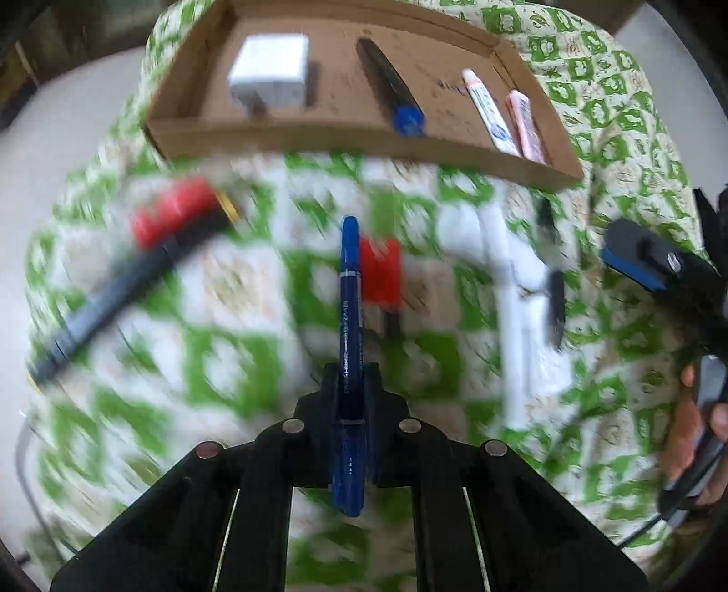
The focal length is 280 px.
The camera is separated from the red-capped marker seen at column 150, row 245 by 10 cm.
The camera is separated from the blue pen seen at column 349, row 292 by 12 cm.
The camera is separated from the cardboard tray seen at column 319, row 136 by 11 cm.
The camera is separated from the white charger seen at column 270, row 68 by 11 cm.
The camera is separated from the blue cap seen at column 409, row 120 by 10 cm.
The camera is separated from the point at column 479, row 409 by 13 cm.
